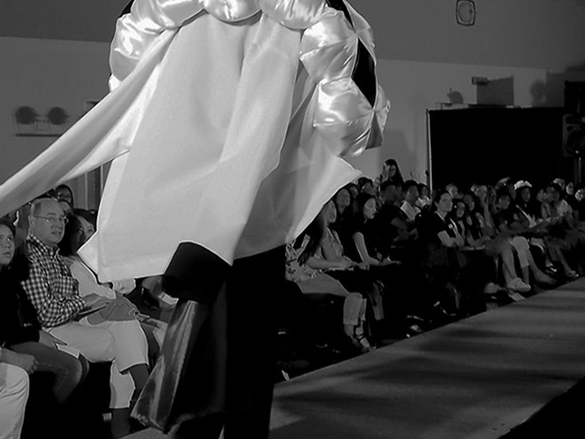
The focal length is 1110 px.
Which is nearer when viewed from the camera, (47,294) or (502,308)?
(47,294)

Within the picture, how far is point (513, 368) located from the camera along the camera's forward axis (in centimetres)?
456

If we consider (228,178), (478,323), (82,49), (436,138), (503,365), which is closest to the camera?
(228,178)

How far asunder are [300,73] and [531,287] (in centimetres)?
830

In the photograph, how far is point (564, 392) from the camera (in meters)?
4.00

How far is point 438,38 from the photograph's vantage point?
13.5 metres

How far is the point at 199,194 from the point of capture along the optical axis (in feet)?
8.87

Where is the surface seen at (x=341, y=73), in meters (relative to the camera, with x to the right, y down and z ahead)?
(0.12, -0.35, 2.68)

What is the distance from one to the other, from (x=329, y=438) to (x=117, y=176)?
1.10 metres

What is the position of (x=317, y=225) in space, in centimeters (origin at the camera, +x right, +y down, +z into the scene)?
(16, 4, 711)

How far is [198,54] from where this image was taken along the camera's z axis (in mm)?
2758

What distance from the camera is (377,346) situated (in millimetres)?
7353

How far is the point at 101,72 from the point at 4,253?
6.61 m

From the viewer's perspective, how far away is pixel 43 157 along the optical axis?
268cm

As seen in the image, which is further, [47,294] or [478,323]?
[478,323]

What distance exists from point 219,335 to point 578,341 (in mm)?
2950

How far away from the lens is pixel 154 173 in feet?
8.95

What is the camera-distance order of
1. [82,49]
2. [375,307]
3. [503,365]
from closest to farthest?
1. [503,365]
2. [375,307]
3. [82,49]

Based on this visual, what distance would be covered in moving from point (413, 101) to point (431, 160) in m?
0.74

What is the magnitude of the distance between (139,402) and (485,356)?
2.51m

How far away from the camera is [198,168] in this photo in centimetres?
273

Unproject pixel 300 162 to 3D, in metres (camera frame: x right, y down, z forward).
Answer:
(0.02, -0.14, 2.79)

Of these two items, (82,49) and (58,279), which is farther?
(82,49)
